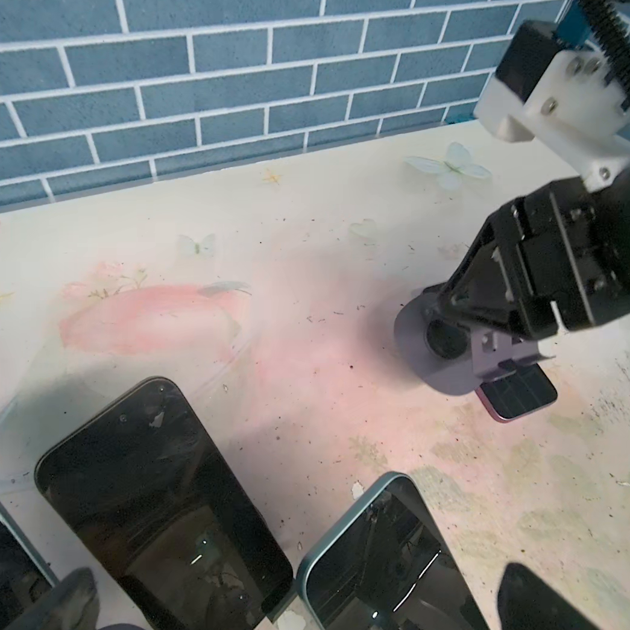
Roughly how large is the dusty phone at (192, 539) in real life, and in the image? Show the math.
Physical span ≈ 14.3 cm
Opposite edges: (91, 419), (260, 621)
Span in the image = √((260 - 91)² + (621 - 419)²) = 263 px
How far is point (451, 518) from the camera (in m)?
0.315
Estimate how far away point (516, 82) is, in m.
0.201
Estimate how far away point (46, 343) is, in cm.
36.8
